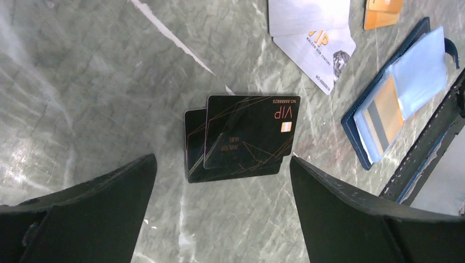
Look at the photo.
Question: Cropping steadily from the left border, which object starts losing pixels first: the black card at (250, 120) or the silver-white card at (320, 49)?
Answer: The black card.

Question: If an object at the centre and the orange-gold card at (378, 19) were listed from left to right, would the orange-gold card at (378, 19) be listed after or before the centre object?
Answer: After.

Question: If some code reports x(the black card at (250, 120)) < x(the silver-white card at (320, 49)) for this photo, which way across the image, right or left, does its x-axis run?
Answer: Right.

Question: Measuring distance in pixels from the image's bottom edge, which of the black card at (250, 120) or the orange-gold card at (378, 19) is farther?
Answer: The orange-gold card.

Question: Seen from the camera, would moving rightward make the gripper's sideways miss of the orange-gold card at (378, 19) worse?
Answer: No.

